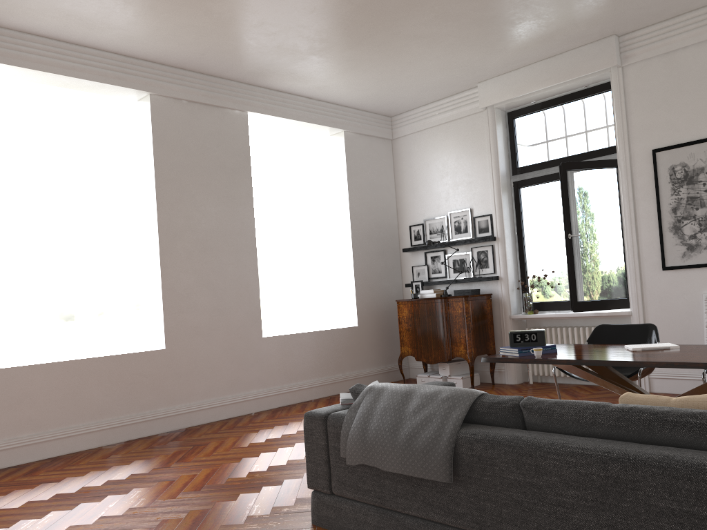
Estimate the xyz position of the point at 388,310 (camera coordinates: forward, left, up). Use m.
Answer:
(9.08, -0.52, -0.47)

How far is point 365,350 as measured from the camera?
342 inches

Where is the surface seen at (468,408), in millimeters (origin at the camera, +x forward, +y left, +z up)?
(2866, -538, -608)

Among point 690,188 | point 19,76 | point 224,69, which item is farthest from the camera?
point 224,69

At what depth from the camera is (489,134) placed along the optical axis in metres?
8.12

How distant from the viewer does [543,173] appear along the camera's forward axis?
7.91m

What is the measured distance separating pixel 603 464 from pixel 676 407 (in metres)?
0.41

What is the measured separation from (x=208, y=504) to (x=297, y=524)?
2.58ft

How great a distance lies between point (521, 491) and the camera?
8.36 ft

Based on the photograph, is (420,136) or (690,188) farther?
(420,136)

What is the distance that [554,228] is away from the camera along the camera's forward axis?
309 inches

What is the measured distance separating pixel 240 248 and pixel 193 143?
4.30 feet

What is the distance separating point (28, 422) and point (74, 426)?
419 millimetres

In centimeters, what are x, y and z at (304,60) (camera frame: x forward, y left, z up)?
(691, 56, 246)

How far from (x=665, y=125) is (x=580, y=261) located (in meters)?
1.70

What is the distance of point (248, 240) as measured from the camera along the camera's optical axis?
743 cm

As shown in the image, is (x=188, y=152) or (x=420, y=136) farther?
(x=420, y=136)

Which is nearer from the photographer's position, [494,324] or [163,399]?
[163,399]

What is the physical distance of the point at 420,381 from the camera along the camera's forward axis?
27.5 ft

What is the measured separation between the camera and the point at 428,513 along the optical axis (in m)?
2.91

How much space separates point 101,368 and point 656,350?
16.4ft

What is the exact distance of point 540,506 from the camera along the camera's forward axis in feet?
8.17

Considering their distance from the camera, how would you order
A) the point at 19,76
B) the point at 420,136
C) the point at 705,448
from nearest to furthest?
the point at 705,448 < the point at 19,76 < the point at 420,136
